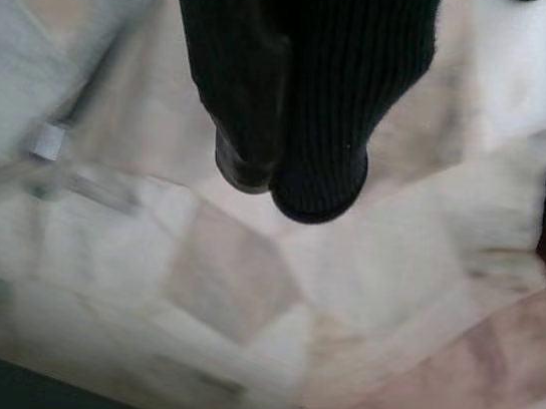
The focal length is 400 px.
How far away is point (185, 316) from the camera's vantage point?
33.22 inches

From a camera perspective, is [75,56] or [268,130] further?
[75,56]

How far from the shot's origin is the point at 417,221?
760mm

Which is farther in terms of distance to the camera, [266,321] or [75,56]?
[266,321]

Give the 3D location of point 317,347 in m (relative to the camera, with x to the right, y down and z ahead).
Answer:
(0.097, 0.312, 0.864)

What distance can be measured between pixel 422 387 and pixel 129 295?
682 millimetres

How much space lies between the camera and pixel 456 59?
629mm

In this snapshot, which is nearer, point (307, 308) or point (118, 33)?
point (118, 33)

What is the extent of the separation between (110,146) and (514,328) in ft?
2.919

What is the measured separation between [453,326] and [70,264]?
0.808 m

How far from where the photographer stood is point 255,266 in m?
0.800

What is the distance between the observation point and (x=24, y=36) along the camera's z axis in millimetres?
642

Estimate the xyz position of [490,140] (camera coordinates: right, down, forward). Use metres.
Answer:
(0.367, -0.108, 0.679)

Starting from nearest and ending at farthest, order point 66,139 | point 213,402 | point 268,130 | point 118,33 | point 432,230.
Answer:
point 268,130
point 66,139
point 118,33
point 432,230
point 213,402

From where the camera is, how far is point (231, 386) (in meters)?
0.910

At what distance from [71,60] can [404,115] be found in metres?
0.554

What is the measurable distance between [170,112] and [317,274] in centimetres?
41.6

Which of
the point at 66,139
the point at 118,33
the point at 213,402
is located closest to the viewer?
the point at 66,139

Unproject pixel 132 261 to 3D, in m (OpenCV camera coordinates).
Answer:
(-0.284, 0.115, 0.803)

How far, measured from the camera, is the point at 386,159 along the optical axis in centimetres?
70.3

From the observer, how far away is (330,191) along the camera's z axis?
0.246 feet

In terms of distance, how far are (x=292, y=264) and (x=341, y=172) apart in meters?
0.737

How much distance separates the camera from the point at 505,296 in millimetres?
813
